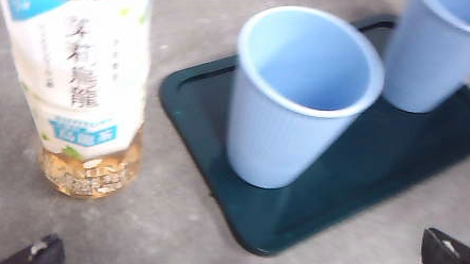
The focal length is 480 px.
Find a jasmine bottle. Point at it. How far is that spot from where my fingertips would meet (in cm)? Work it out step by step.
Where the fingertips would meet: at (248, 245), depth: about 12.3 cm
Jasmine bottle: at (83, 45), depth: about 20.2 cm
Ahead = object depth - fingertip depth = 20.2 - 12.3 = 7.9 cm
Right of the fingertips: about -6.8 cm
Down from the fingertips: about -6.5 cm
Distance = sqrt(ahead^2 + right^2 + down^2) = sqrt(7.9^2 + (-6.8)^2 + (-6.5)^2) = 12.3 cm
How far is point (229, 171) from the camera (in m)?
0.347
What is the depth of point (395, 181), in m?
0.376
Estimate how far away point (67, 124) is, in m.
0.247
